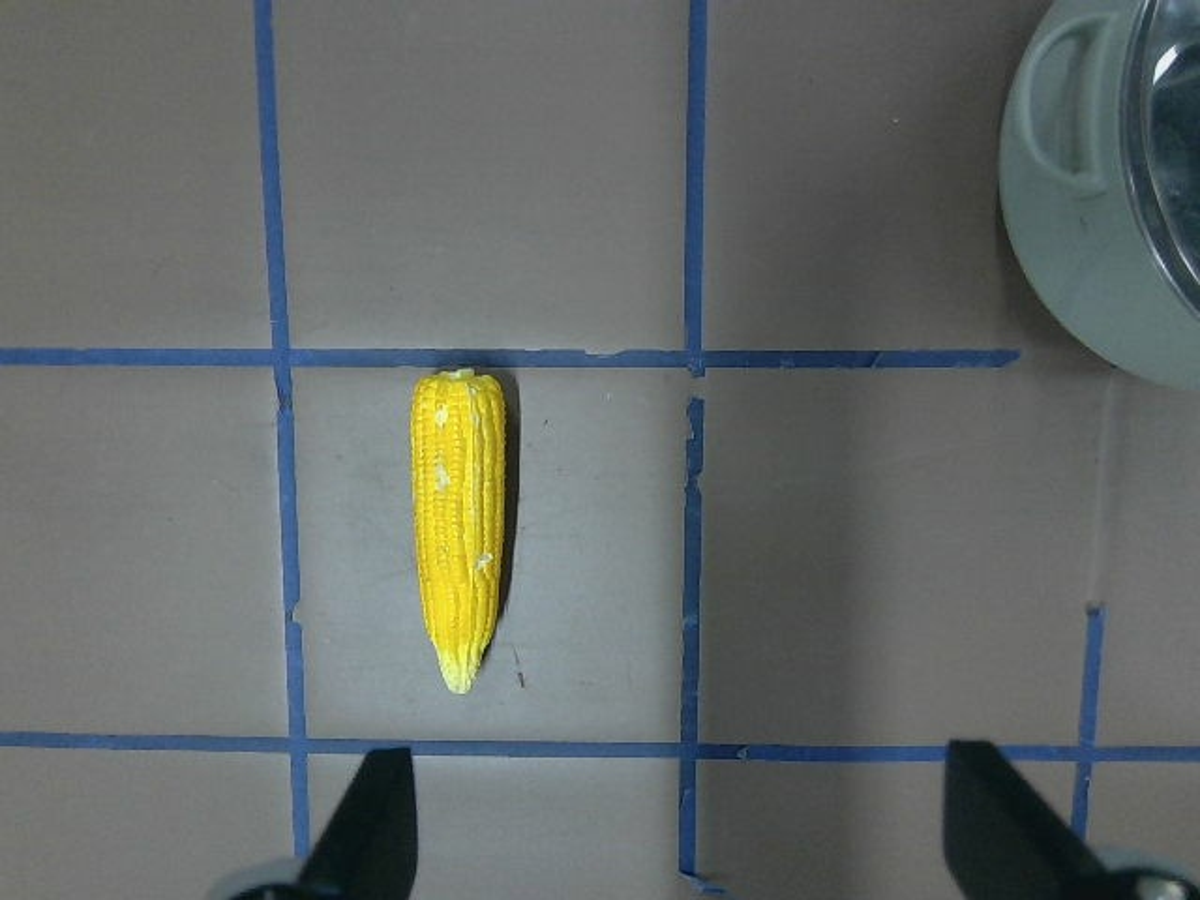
the corn at (x=456, y=432) width (cm):
5
the corn at (x=456, y=432) end-to-end length (cm):
18
viewer distance to the corn at (x=456, y=432) (cm):
46
